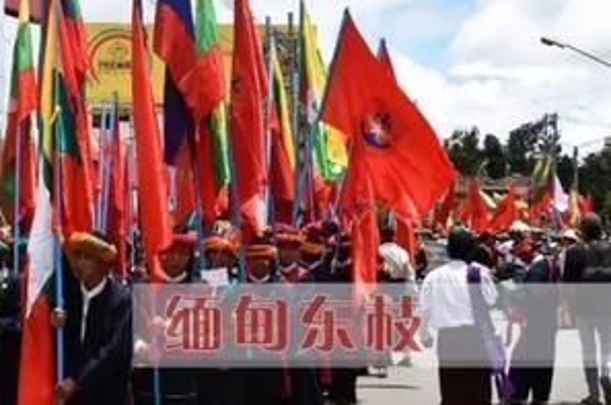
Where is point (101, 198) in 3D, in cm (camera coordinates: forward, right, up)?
(1167, -178, 4)

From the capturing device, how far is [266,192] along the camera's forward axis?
37.9 ft

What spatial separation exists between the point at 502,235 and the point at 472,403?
1606 cm

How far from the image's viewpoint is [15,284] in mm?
7300

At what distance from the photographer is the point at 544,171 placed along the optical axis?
38898mm

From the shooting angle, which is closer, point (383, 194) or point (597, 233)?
point (383, 194)

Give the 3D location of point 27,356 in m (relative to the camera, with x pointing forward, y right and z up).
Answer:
(6.52, -1.36, -0.76)

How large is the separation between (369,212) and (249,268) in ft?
6.39

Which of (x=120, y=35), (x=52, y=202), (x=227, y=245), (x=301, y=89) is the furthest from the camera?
(x=120, y=35)

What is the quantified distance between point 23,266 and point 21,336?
0.52 m

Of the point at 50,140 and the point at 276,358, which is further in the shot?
the point at 276,358

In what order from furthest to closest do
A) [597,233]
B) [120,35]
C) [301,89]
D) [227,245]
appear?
1. [120,35]
2. [301,89]
3. [597,233]
4. [227,245]

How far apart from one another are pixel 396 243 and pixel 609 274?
8.49 ft

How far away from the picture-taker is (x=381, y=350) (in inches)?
552

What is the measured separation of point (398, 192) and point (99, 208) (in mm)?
2688

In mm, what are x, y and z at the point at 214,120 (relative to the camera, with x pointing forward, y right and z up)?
(9228, -621, 566)

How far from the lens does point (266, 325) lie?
373 inches

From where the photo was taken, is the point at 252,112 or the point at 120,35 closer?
the point at 252,112

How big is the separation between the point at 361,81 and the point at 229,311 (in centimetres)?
298

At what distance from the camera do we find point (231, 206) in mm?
9372

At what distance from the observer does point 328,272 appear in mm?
12470

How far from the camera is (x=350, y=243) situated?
502 inches

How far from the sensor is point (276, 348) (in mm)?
9584
